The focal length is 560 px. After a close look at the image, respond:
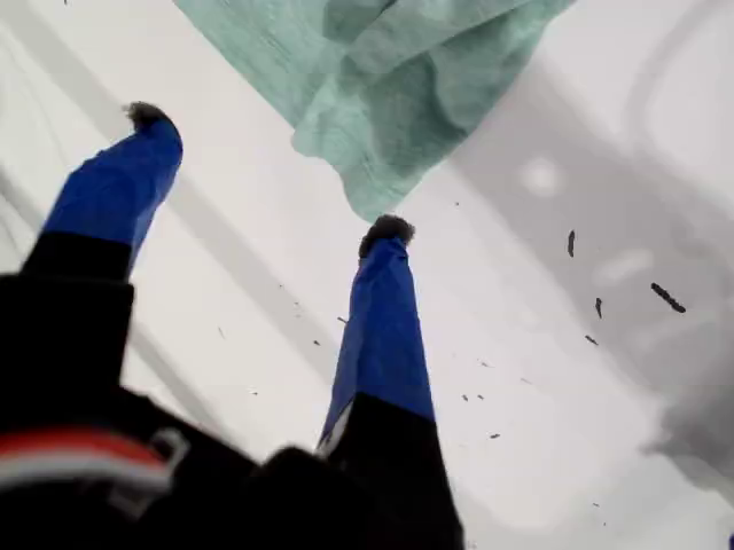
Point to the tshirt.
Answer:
(391, 103)

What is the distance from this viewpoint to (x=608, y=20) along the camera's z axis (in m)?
0.171
